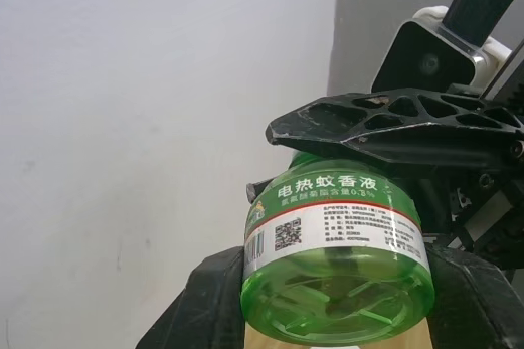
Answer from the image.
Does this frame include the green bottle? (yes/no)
Yes
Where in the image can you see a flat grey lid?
Not in the image
